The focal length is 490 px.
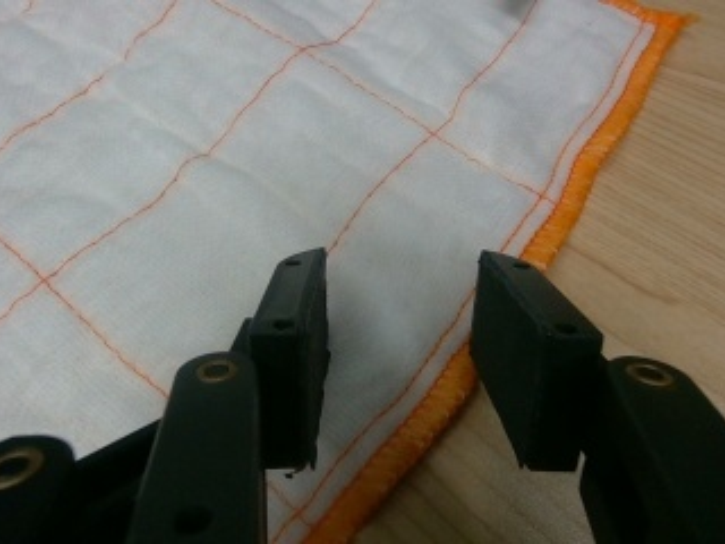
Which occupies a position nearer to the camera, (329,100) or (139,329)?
(139,329)

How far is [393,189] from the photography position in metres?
0.133

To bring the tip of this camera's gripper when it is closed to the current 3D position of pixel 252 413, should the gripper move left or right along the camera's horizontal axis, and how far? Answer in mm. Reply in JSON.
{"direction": "left", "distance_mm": 20}

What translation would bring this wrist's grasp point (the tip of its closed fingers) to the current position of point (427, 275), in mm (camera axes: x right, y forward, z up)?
(9, 9, 6)

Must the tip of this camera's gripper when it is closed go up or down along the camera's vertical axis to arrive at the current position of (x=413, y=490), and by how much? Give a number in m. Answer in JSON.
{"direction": "down", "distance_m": 0.037}

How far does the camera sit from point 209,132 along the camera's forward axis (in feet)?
0.461

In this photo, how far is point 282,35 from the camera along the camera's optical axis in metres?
0.161

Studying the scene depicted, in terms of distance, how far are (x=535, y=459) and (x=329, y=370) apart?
0.049 meters

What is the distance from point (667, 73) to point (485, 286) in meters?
0.121

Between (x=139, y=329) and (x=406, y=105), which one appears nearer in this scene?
(x=139, y=329)

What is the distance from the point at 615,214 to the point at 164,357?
0.119 meters

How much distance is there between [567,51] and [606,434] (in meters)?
0.139

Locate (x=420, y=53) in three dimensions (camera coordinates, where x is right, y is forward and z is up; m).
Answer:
(0.019, 0.159, 0.071)

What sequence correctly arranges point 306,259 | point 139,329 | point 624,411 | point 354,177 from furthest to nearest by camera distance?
1. point 354,177
2. point 139,329
3. point 306,259
4. point 624,411

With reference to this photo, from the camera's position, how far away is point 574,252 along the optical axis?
0.412 feet

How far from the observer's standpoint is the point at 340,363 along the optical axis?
0.363 feet

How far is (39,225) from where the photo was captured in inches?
4.92

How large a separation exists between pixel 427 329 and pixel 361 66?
0.089 m

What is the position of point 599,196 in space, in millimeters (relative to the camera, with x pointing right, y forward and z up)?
(64, 134, 21)

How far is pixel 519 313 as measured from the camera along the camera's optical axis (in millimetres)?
76

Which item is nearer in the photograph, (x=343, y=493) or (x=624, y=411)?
(x=624, y=411)

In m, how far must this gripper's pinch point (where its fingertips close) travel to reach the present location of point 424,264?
0.016

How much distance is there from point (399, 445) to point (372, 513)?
14 mm

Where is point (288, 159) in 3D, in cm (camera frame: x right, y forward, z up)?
(-2.1, 13.7, 3.1)

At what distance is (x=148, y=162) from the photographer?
0.135 meters

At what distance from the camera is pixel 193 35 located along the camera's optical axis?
16.0cm

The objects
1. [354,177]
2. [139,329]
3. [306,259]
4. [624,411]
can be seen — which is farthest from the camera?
[354,177]
